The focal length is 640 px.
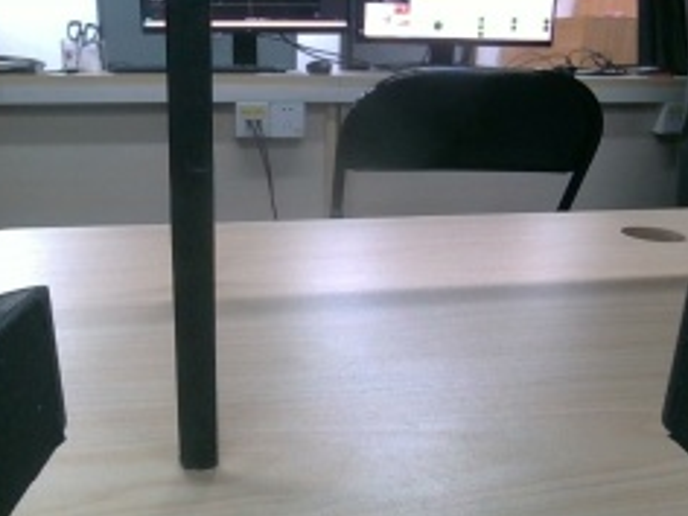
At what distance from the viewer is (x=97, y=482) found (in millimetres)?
153

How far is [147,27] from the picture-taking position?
1.76 metres

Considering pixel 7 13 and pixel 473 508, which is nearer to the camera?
pixel 473 508

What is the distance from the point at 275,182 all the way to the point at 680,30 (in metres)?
1.42

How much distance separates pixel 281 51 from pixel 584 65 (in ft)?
3.05

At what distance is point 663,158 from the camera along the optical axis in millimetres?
1844

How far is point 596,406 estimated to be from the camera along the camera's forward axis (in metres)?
0.21

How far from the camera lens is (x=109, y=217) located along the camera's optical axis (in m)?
1.53

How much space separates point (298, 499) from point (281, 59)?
1.93m

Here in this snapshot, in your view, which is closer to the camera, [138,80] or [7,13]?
[138,80]

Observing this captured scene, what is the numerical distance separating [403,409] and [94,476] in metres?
0.09

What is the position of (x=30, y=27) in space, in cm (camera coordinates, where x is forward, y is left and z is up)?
(327.6, 167.1, 122.9)

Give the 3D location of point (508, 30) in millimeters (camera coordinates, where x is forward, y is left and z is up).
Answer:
(1920, -483, 672)

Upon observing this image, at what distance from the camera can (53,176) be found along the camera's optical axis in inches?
57.84

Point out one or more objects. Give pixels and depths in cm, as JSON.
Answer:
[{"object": "black chair", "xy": [470, 135], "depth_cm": 102.4}]

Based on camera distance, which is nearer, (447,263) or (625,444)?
(625,444)

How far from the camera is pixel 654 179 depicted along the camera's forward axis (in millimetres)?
1856

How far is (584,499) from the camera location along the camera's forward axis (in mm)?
158
